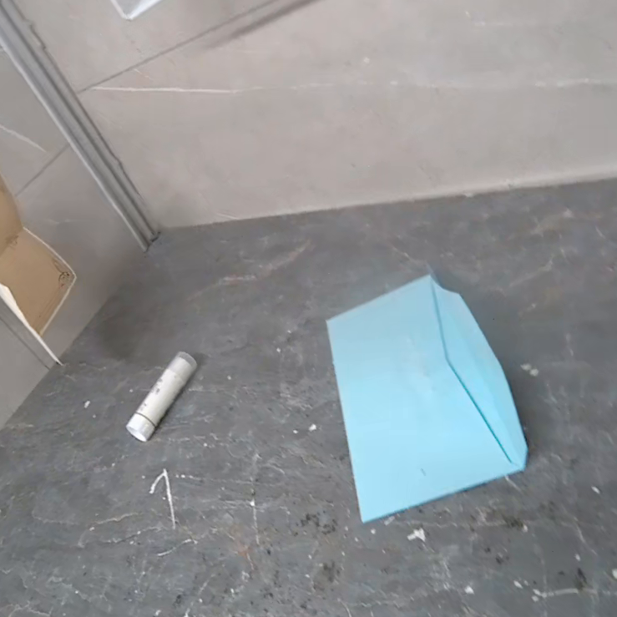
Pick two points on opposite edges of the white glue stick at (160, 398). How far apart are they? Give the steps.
Actual span ≈ 10.0 cm
Edges: (134, 437), (190, 356)
Apparent span = √((190 - 134)² + (437 - 356)²) = 98 px
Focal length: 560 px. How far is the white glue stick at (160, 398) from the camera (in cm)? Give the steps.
Depth = focal length · actual span / apparent span = 560 · 10.0 / 98 = 57.1 cm
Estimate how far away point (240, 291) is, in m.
0.68
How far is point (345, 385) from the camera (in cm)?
48.8
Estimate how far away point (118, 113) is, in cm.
84.6
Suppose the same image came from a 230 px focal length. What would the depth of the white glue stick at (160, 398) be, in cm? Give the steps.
Depth = focal length · actual span / apparent span = 230 · 10.0 / 98 = 23.5 cm
